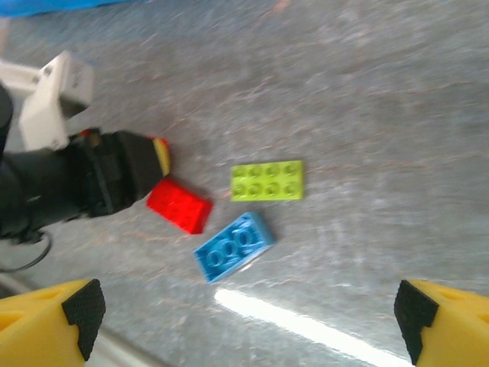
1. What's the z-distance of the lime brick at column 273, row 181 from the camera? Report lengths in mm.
250 millimetres
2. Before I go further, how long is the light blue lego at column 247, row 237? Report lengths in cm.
6.8 centimetres
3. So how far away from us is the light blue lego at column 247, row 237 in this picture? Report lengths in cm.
24.9 centimetres
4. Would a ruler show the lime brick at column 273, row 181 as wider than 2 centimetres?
yes
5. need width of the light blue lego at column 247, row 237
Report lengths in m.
0.033 metres
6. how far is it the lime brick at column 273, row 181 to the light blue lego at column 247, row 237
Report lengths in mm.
51 millimetres
